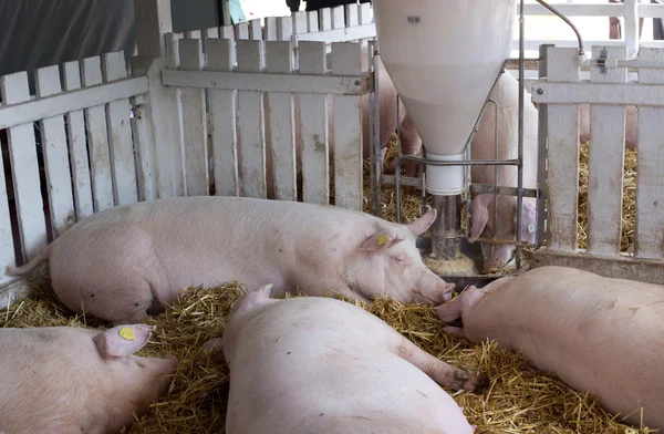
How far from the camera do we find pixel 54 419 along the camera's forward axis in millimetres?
3199

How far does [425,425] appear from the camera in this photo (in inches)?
109

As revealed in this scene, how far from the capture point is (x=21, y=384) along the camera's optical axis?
323cm

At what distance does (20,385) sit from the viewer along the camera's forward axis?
127 inches

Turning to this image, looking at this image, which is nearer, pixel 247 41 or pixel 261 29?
pixel 247 41

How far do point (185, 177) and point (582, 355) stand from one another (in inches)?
121

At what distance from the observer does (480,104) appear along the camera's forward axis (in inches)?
179

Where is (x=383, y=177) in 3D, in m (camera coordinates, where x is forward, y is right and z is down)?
(5.35, 0.30, -0.23)

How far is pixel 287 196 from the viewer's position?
542cm

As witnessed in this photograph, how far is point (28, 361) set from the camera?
330cm

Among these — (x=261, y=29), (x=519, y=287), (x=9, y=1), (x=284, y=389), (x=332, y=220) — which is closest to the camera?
(x=284, y=389)

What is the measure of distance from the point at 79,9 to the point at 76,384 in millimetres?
6416

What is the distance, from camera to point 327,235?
463 centimetres

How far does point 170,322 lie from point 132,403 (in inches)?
36.9

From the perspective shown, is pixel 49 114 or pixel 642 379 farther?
pixel 49 114

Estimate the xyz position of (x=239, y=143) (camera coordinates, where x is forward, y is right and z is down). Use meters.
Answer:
(5.80, -0.58, -0.46)

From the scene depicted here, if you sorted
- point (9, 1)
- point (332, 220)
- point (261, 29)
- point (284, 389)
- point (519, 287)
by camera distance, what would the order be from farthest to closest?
point (9, 1)
point (261, 29)
point (332, 220)
point (519, 287)
point (284, 389)

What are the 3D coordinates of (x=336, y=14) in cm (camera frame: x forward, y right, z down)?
(755, 4, -165)

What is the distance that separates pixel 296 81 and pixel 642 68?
6.11 ft

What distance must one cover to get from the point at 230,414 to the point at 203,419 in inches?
24.5

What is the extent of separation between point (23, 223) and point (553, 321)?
2.81 m

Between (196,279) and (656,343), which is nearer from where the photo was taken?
(656,343)

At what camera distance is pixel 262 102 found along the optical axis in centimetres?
540
